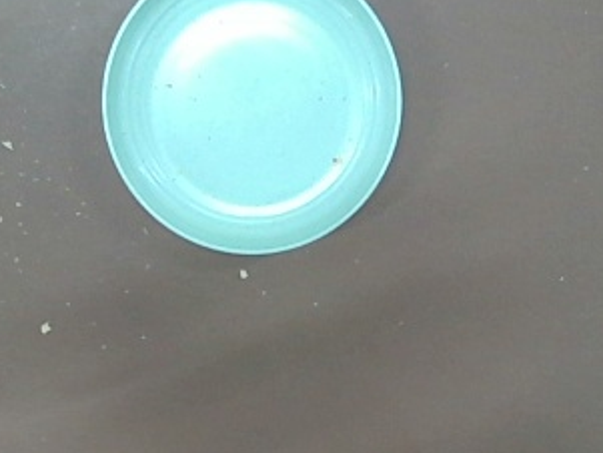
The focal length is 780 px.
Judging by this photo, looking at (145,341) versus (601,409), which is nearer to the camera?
(145,341)

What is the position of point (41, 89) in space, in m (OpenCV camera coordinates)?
(-0.177, -0.093, 0.524)

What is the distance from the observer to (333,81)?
1.750 feet

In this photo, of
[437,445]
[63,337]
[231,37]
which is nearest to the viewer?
[231,37]

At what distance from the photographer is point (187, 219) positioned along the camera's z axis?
53.5cm

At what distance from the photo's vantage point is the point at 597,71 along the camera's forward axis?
55.6 centimetres

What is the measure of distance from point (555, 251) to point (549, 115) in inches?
3.90

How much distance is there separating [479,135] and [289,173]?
13.7 cm

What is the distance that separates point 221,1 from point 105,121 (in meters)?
0.109

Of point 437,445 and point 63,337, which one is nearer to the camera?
point 63,337

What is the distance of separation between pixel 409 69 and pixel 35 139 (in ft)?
0.858

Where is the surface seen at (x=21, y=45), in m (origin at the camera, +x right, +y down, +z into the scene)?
(-0.188, -0.121, 0.518)

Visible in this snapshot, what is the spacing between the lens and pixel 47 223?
1.777ft

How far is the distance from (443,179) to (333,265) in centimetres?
9.9

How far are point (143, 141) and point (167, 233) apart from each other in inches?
2.68

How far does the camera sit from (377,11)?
534 millimetres

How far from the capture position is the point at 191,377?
0.573 metres

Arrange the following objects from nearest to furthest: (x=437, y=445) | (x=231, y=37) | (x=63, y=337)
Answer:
(x=231, y=37), (x=63, y=337), (x=437, y=445)

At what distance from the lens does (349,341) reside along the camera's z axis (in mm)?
578

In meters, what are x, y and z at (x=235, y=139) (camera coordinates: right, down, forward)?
(-0.046, -0.059, 0.538)

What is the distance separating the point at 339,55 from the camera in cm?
52.9

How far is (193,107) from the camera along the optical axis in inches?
20.90

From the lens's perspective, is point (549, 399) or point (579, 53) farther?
point (549, 399)
